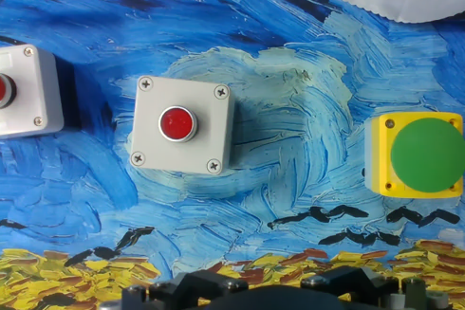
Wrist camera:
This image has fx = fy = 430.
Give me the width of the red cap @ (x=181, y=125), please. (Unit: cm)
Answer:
It measures about 2.7 cm.
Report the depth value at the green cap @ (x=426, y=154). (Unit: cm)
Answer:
It's 34.2 cm away.
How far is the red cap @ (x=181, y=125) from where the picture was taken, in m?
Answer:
About 0.329 m.
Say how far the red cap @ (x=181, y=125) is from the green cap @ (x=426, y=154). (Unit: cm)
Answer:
Roughly 19.4 cm in a straight line.
